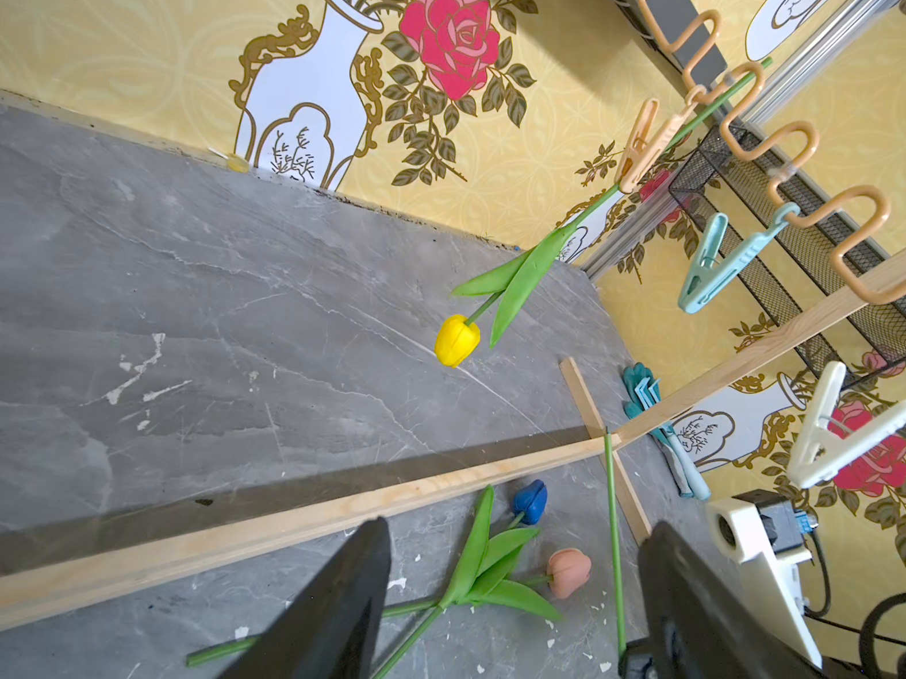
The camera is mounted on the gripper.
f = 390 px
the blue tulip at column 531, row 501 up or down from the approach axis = down
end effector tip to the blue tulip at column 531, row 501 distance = 32.5 centimeters
